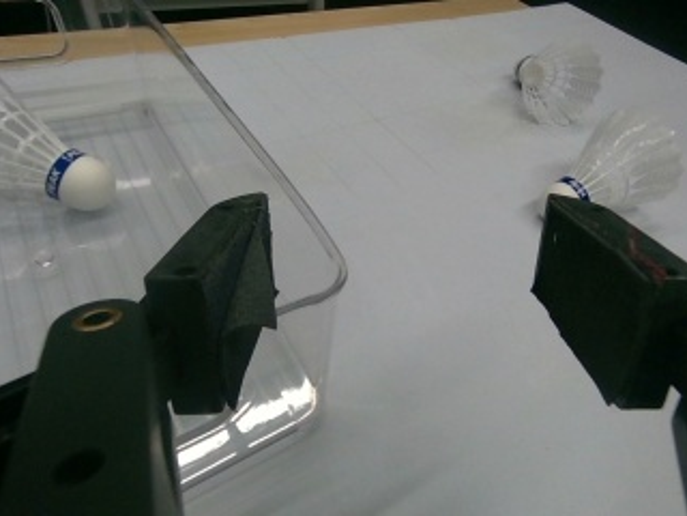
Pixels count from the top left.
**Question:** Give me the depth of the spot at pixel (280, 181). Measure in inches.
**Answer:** 6.0

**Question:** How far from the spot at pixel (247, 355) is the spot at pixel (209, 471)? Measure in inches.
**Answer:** 3.4

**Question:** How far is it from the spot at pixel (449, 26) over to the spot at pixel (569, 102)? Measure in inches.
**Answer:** 7.3

